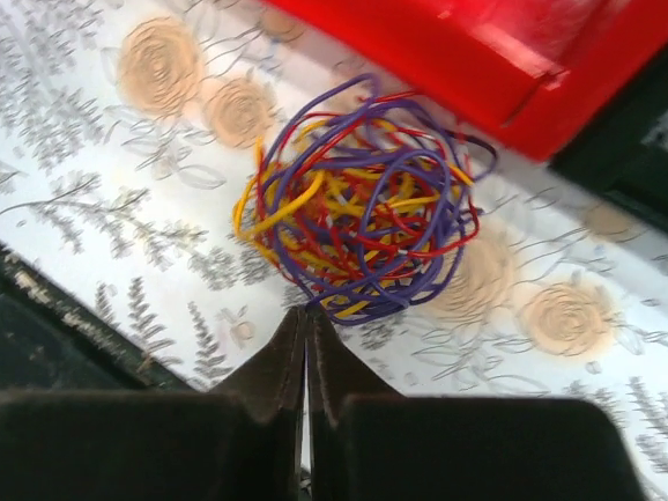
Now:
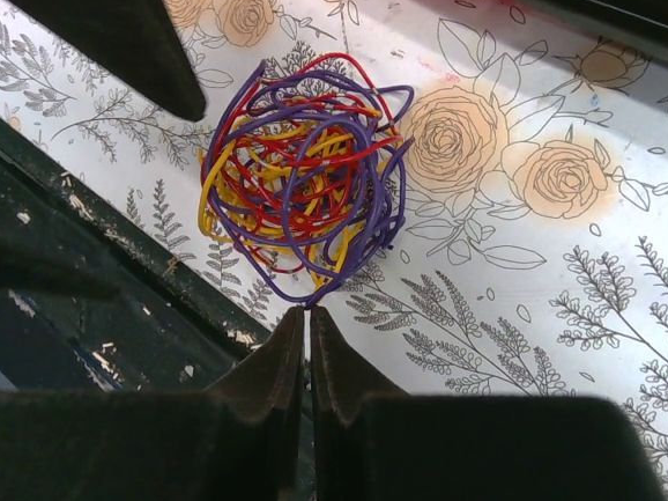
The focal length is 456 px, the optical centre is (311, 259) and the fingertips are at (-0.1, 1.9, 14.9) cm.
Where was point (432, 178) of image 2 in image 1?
[440, 307]
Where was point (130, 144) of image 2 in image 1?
[97, 235]
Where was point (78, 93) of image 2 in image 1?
[28, 169]
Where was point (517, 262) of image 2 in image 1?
[520, 391]
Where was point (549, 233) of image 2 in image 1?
[551, 367]
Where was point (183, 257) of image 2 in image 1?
[166, 361]
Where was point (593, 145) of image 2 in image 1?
[594, 292]
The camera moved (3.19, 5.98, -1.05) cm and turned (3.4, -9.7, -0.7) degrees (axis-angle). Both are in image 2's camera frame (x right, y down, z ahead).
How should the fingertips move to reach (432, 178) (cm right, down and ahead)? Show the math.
In image 1: (440, 307)
Lens distortion: small
Corrected for the turn = (440, 307) rotated by (-3.4, 9.7, 0.7) degrees = (529, 341)
Disparity in y = 341 − 178 = 163 px
Pixels from centre = 341 − 259 = 82 px
Depth = (focal length × move down − pixels from centre × move ahead) ÷ disparity = (456 × 5.98 − 82 × (-1.05)) ÷ 163 = (2726.88 − (-86.1)) ÷ 163 = 2812.98 ÷ 163 = 17.3 cm
Right of the camera = (x − centre x) × depth ÷ focal length = (432 − 311) × 17.3 ÷ 456 = 4.6 cm
Down from the camera = (y − centre y) × depth ÷ focal length = (178 − 259) × 17.3 ÷ 456 = -3.1 cm
Offset = (right, down, depth) − fingertips = (4.6, -3.1, 17.3) − (-0.1, 1.9, 14.9) = (4.7, -5.0, 2.4) cm
Would closing now pinch that exact spot? no
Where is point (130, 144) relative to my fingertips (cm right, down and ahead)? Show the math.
In image 1: (97, 235)
Lens distortion: small
Corrected for the turn = (97, 235) rotated by (-3.4, 9.7, 0.7) degrees = (185, 261)
Disparity in y = 261 − 144 = 117 px
Pixels from centre = 261 − 259 = 2 px
Depth = (focal length × move down − pixels from centre × move ahead) ÷ disparity = (456 × 5.98 − 2 × (-1.05)) ÷ 117 = (2726.88 − (-2.1)) ÷ 117 = 2728.98 ÷ 117 = 23.3 cm
Right of the camera = (x − centre x) × depth ÷ focal length = (130 − 311) × 23.3 ÷ 456 = -9.2 cm
Down from the camera = (y − centre y) × depth ÷ focal length = (144 − 259) × 23.3 ÷ 456 = -5.9 cm
Offset = (right, down, depth) − fingertips = (-9.2, -5.9, 23.3) − (-0.1, 1.9, 14.9) = (-9.1, -7.8, 8.4) cm
Would closing now pinch that exact spot? no
